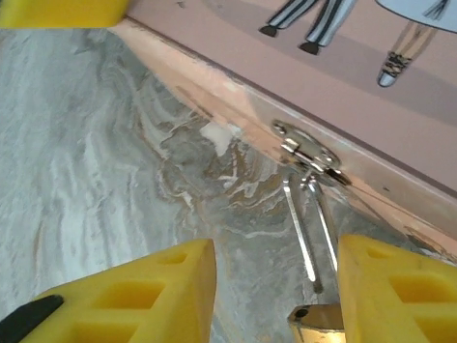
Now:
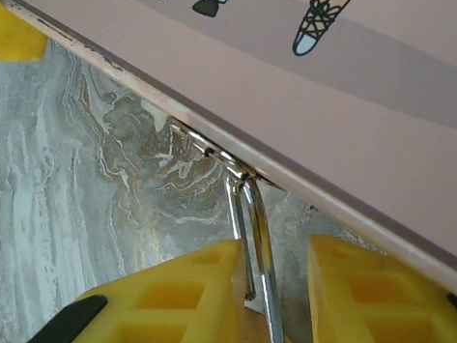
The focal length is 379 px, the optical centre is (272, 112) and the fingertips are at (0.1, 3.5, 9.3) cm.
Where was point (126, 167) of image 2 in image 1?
[188, 189]
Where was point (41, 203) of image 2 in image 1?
[93, 226]
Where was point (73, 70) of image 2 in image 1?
[124, 101]
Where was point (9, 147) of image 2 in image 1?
[53, 173]
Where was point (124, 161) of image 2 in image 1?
[185, 184]
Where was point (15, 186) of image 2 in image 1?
[62, 211]
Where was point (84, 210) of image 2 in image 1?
[144, 230]
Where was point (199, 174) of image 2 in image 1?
[266, 193]
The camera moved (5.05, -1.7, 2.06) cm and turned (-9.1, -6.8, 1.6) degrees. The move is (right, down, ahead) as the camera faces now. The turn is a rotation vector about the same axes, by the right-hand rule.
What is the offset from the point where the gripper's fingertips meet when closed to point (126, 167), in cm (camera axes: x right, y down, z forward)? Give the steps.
Match in image 1: (188, 189)
Lens distortion: small
Corrected for the turn = (188, 189) rotated by (9.1, 6.8, -1.6) degrees = (237, 128)
Disparity in x = 237 − 126 = 111 px
Pixels from centre = 237 − 272 = -35 px
Depth = (focal length × move right − pixels from centre × move ahead) ÷ disparity = (379 × 5.05 − (-35) × 2.06) ÷ 111 = (1913.95 − (-72.1)) ÷ 111 = 1986.05 ÷ 111 = 17.9 cm
Right of the camera = (x − centre x) × depth ÷ focal length = (126 − 272) × 17.9 ÷ 379 = -6.9 cm
Down from the camera = (y − centre y) × depth ÷ focal length = (167 − 112) × 17.9 ÷ 379 = 2.6 cm
From the fingertips = (right, down, depth) − fingertips = (-6.9, 2.6, 17.9) − (0.1, 3.5, 9.3) = (-7.0, -0.9, 8.6) cm
Between the fingers? no
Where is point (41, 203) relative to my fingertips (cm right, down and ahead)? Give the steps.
Match in image 1: (93, 226)
Lens distortion: small
Corrected for the turn = (93, 226) rotated by (9.1, 6.8, -1.6) degrees = (152, 163)
Disparity in x = 152 − 41 = 111 px
Pixels from centre = 152 − 272 = -120 px
Depth = (focal length × move right − pixels from centre × move ahead) ÷ disparity = (379 × 5.05 − (-120) × 2.06) ÷ 111 = (1913.95 − (-247.2)) ÷ 111 = 2161.15 ÷ 111 = 19.5 cm
Right of the camera ≈ -12.1 cm
Down from the camera ≈ 4.7 cm
From the fingertips = (right, down, depth) − fingertips = (-12.1, 4.7, 19.5) − (0.1, 3.5, 9.3) = (-12.2, 1.2, 10.2) cm
Between the fingers? no
